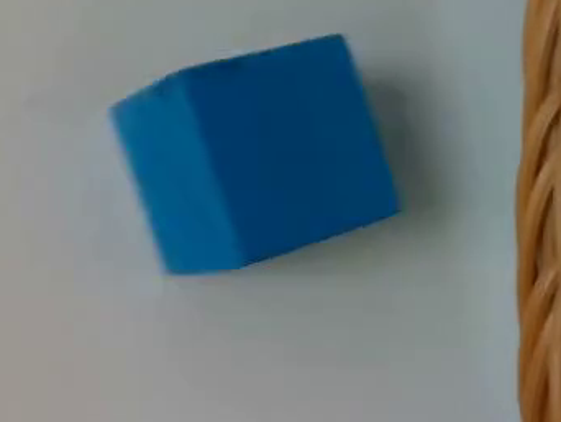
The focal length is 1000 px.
> What's the camera depth reading for the blue cube near <258, 153>? Give it in cm. No need to be exact.
25 centimetres
> Along the optical axis, what's the offset from the spot at <92, 5> to the spot at <501, 243>? Give it in cm. No need to be exact.
6 centimetres
> Give me the range from the camera to the spot at <414, 7>. Give it in cm. No need to be exact.
35 centimetres
> Using depth, how far is the spot at <414, 7> from the blue cube near <258, 153>? Give it in cm. No need to be exact.
12 centimetres
